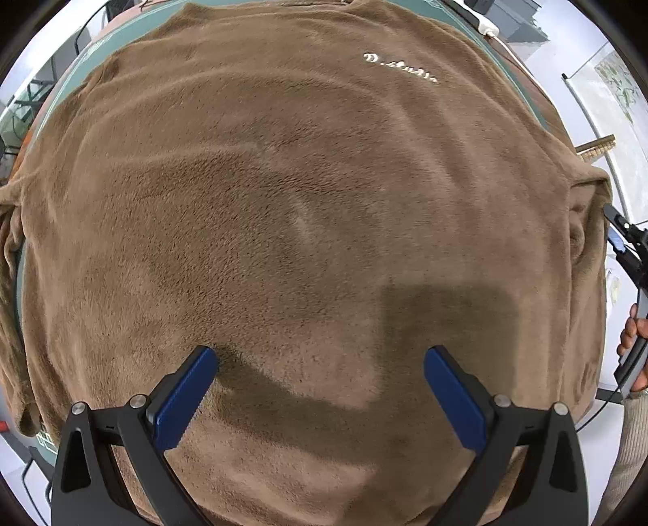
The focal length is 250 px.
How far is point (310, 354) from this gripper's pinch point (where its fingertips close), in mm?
12

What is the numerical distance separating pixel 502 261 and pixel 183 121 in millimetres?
256

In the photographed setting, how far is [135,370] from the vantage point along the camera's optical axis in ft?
0.407

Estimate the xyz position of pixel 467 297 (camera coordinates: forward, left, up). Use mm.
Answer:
(146, -99, -13)

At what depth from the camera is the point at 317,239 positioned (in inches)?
5.54

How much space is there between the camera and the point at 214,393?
5.13 inches

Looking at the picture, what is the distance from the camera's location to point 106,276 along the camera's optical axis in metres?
0.126

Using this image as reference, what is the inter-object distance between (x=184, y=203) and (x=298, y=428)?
15.6 centimetres

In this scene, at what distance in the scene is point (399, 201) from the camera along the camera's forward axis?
0.147 meters

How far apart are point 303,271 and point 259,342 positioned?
0.047 meters

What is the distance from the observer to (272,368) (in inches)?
5.28

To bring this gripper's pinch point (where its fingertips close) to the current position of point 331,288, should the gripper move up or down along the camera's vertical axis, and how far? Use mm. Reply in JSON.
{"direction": "up", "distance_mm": 28}

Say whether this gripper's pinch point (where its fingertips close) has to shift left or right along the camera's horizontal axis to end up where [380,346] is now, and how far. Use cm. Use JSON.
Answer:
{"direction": "right", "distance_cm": 3.6}

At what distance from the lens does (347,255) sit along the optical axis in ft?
0.464

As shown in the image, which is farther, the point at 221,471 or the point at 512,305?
the point at 512,305

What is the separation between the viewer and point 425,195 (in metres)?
0.149

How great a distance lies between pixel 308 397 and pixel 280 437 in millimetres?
35

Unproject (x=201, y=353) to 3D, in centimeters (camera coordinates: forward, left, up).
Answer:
(10.3, 5.5, -3.6)

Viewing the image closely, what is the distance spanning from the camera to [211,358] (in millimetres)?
109

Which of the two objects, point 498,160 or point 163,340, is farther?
point 498,160

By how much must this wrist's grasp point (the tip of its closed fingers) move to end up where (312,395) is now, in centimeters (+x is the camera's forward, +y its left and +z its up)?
(0.5, 0.4, -3.5)

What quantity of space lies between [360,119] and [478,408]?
177mm

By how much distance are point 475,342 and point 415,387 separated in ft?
0.172

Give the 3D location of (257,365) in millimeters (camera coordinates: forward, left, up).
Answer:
(133, 35, -51)
